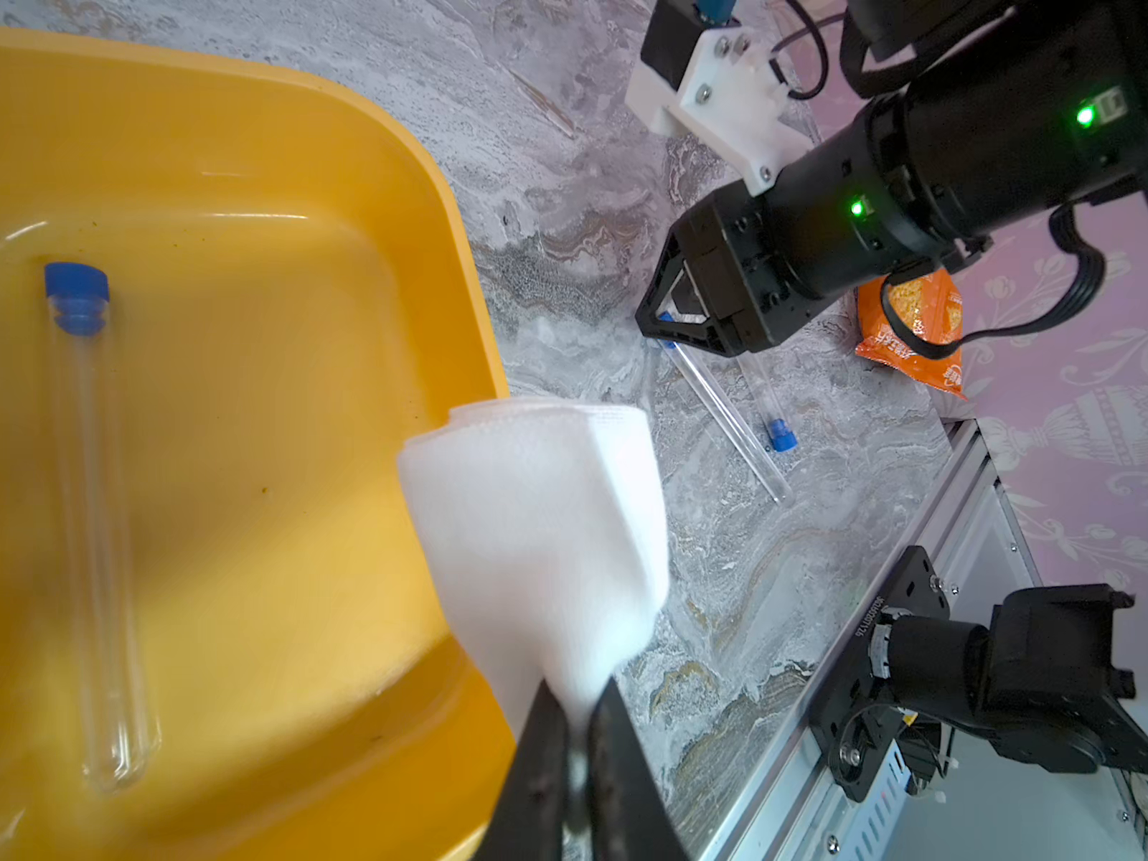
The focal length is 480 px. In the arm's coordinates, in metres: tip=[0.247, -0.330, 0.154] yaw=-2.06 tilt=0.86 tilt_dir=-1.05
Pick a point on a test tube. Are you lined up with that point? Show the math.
Test tube: pixel (118, 733)
Where the gripper would land, going straight down: (410, 613)
Error right in the picture ≈ -0.091 m
Error up in the picture ≈ -0.028 m
Picture right, in the arm's axes = (cos(yaw), sin(yaw)) = (cos(-2.06), sin(-2.06)) = (-0.470, -0.883)
Picture up, in the arm's axes = (-sin(yaw), cos(yaw)) = (0.883, -0.470)
Move = error right × picture right + error up × picture up = -0.091 × (-0.470, -0.883) + (-0.028) × (0.883, -0.470) = (0.018, 0.094) m
Target = tip + move = (0.247, -0.330) + (0.018, 0.094) = (0.265, -0.236) m
Distance to move = √(0.018² + 0.094²) = 0.096 m
Lined up (within 0.02 m)? 0.096 ≥ 0.02, so no
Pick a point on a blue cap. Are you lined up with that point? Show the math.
Blue cap: pixel (74, 282)
Where the gripper would land, going straight down: (410, 613)
Error right in the picture ≈ -0.121 m
Error up in the picture ≈ 0.108 m
Picture right, in the arm's axes = (cos(yaw), sin(yaw)) = (cos(-2.06), sin(-2.06)) = (-0.470, -0.883)
Picture up, in the arm's axes = (-sin(yaw), cos(yaw)) = (0.883, -0.470)
Move = error right × picture right + error up × picture up = -0.121 × (-0.470, -0.883) + 0.108 × (0.883, -0.470) = (0.152, 0.056) m
Target = tip + move = (0.247, -0.330) + (0.152, 0.056) = (0.399, -0.274) m
Distance to move = √(0.152² + 0.056²) = 0.162 m
Lined up (within 0.02 m)? 0.162 ≥ 0.02, so no
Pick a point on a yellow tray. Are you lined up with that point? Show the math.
Yellow tray: pixel (256, 204)
Where the gripper would land, going straight down: (410, 613)
Error right in the picture ≈ -0.075 m
Error up in the picture ≈ 0.156 m
Picture right, in the arm's axes = (cos(yaw), sin(yaw)) = (cos(-2.06), sin(-2.06)) = (-0.470, -0.883)
Picture up, in the arm's axes = (-sin(yaw), cos(yaw)) = (0.883, -0.470)
Move = error right × picture right + error up × picture up = -0.075 × (-0.470, -0.883) + 0.156 × (0.883, -0.470) = (0.173, -0.007) m
Target = tip + move = (0.247, -0.330) + (0.173, -0.007) = (0.420, -0.337) m
Distance to move = √(0.173² + (-0.007)²) = 0.173 m
Lined up (within 0.02 m)? 0.173 ≥ 0.02, so no
